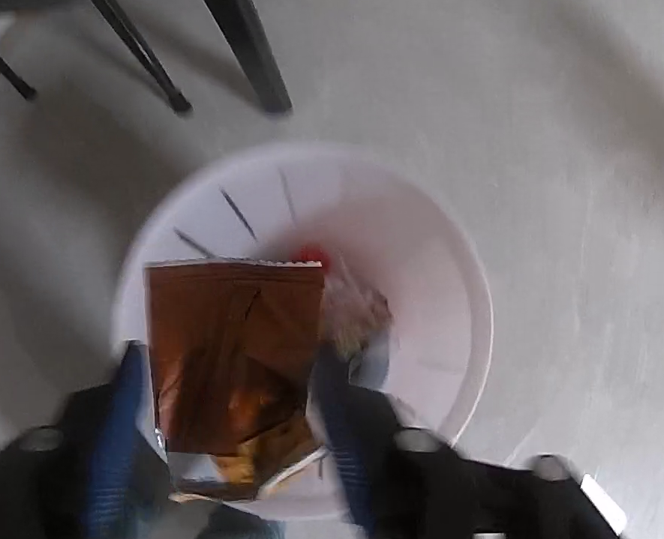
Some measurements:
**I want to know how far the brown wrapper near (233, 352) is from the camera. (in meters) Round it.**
I'd estimate 0.12m.

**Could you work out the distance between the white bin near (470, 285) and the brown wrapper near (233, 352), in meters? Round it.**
My estimate is 0.23m.

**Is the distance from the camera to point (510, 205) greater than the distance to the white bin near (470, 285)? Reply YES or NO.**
YES

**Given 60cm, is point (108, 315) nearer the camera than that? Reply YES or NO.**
NO

